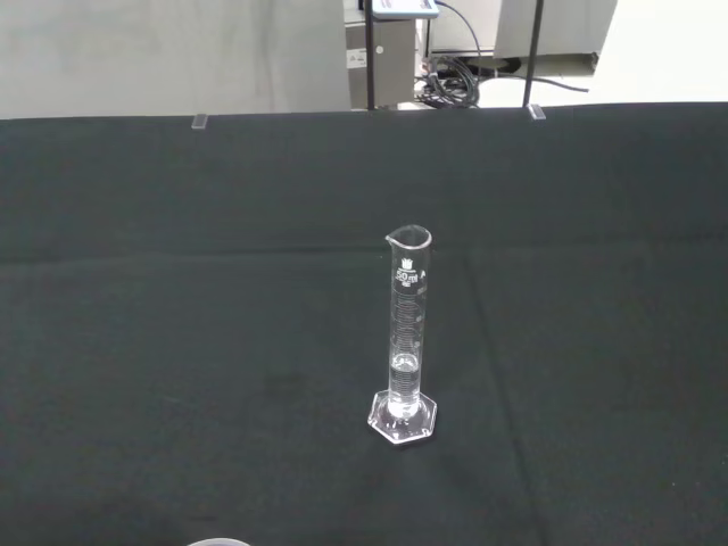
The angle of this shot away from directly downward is 50°.
